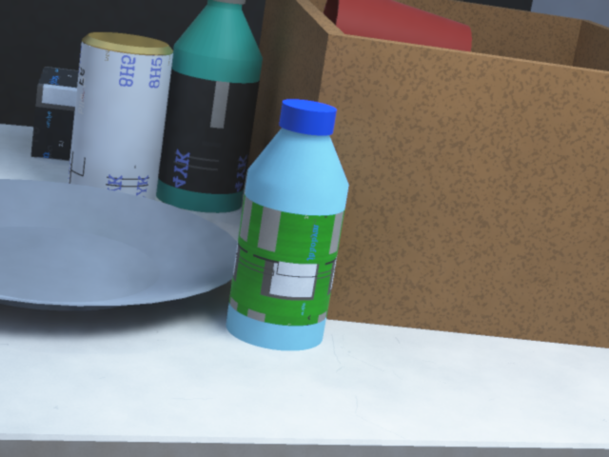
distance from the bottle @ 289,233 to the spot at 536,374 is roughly 169 millimeters
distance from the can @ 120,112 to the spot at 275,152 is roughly 233 millimeters
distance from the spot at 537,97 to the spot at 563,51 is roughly 418 millimeters
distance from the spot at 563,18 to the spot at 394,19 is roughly 242 millimeters
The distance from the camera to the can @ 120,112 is 830 millimeters.
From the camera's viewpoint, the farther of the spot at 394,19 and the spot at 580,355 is the spot at 394,19.
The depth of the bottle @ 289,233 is 629 millimeters.
